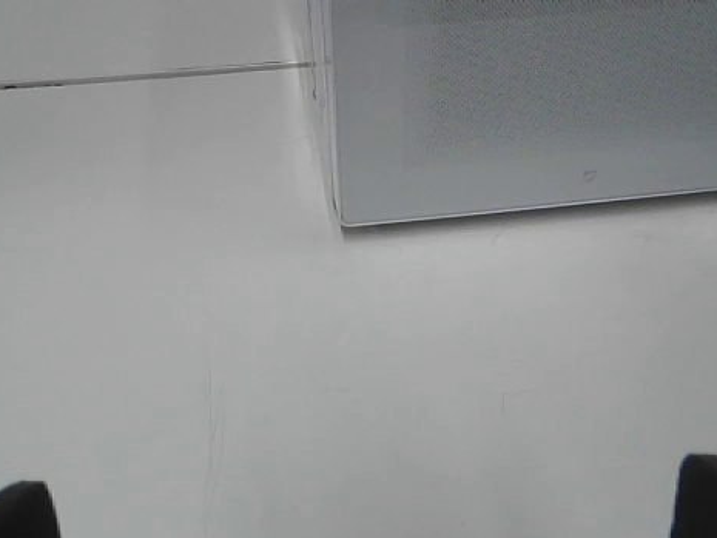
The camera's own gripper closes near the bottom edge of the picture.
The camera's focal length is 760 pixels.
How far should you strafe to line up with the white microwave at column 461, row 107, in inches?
right by 2.3 in
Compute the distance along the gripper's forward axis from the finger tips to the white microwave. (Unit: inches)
14.4 in
